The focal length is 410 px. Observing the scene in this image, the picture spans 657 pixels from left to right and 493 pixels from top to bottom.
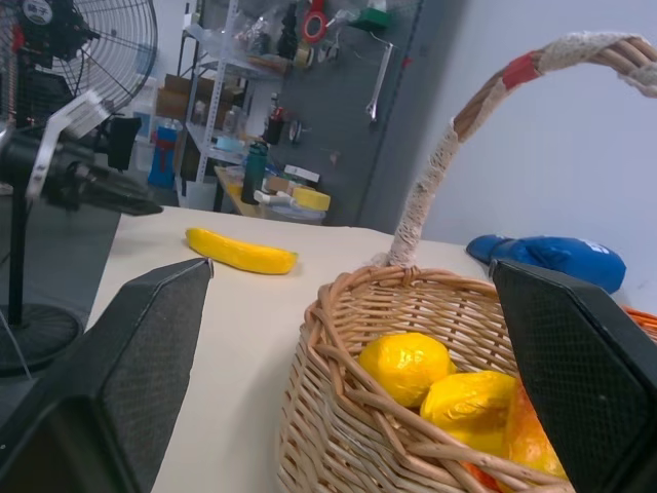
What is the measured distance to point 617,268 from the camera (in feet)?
2.31

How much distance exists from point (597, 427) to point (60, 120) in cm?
45.4

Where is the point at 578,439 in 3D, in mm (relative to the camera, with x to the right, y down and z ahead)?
(43, 33, 67)

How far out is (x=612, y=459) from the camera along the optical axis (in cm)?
6.1

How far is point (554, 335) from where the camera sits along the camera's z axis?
7.5 centimetres

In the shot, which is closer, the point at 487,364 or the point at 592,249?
the point at 487,364

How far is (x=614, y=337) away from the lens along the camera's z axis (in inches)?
2.47

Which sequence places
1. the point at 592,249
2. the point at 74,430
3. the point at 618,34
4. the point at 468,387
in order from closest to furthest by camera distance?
the point at 74,430, the point at 618,34, the point at 468,387, the point at 592,249

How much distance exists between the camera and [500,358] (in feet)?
1.00

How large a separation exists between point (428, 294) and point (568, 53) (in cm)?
18.0

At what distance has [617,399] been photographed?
60mm

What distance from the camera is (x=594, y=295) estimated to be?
2.84 inches

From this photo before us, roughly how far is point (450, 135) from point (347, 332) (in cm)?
15.0

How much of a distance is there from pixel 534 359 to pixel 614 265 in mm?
777

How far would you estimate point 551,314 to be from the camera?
0.251 feet

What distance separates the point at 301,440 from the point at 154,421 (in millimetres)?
146

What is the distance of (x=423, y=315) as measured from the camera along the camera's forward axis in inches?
12.46

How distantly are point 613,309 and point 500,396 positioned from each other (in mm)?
211

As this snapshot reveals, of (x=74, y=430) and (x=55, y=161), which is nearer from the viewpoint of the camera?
(x=74, y=430)

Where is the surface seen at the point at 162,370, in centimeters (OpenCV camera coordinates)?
(-2.8, 2.2, 7.1)

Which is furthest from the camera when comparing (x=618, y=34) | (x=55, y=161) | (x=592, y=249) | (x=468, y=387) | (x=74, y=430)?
(x=592, y=249)

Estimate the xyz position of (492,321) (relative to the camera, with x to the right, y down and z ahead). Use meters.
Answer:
(0.130, 0.060, 0.311)

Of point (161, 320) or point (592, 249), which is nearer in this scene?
point (161, 320)
